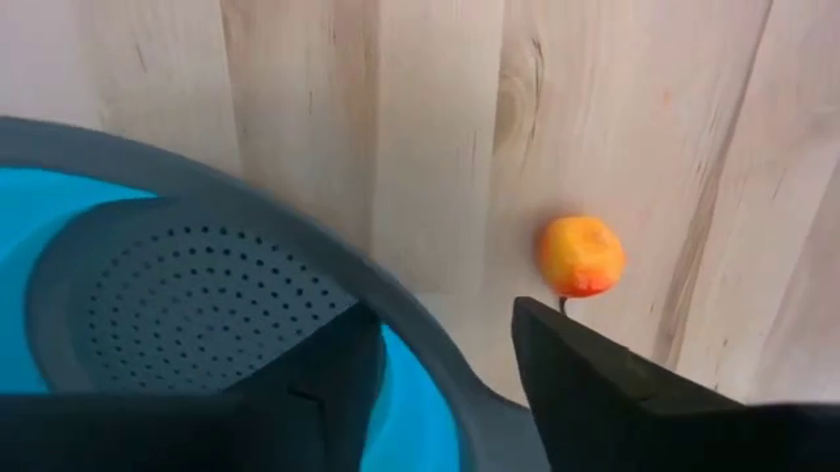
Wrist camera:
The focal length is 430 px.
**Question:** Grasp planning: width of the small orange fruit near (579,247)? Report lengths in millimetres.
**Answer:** 30 millimetres

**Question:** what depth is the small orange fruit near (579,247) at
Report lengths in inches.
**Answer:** 6.0 inches

